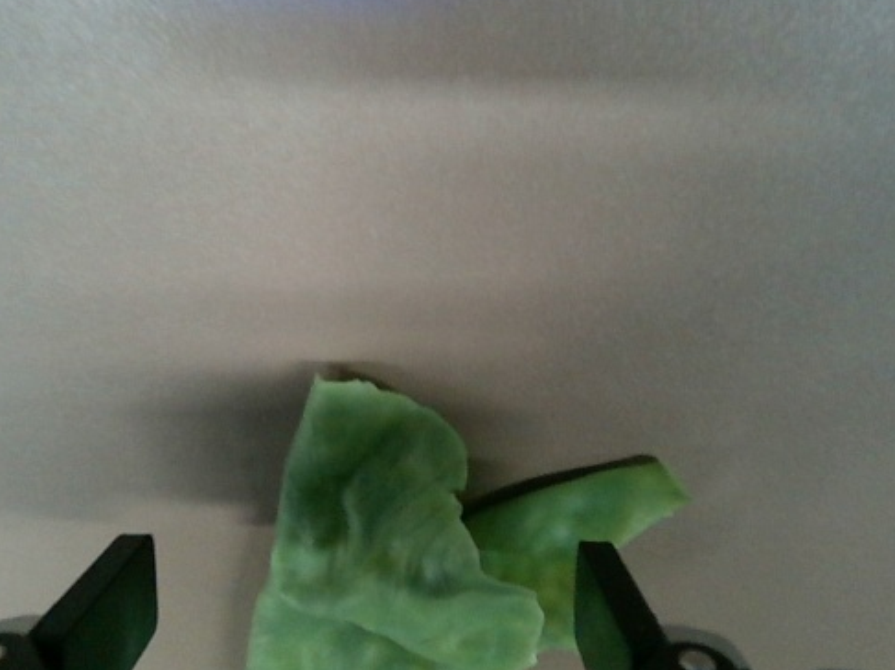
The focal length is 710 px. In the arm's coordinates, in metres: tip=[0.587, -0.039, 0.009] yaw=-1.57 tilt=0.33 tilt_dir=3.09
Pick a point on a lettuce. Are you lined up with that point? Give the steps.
Lettuce: at (388, 575)
Spot straight below the gripper: (367, 576)
Error right in the picture ≈ 0.006 m
Error up in the picture ≈ 0.008 m
Picture right, in the arm's axes = (cos(yaw), sin(yaw)) = (cos(-1.57), sin(-1.57)) = (0.001, -1.000)
Picture up, in the arm's axes = (-sin(yaw), cos(yaw)) = (1.000, 0.001)
Move = error right × picture right + error up × picture up = 0.006 × (0.001, -1.000) + 0.008 × (1.000, 0.001) = (0.008, -0.006) m
Goal = tip + move = (0.587, -0.039) + (0.008, -0.006) = (0.595, -0.045) m
Length of the move = √(0.008² + (-0.006)²) = 0.010 m
Lined up (within 0.02 m)? 0.010 < 0.02, so yes
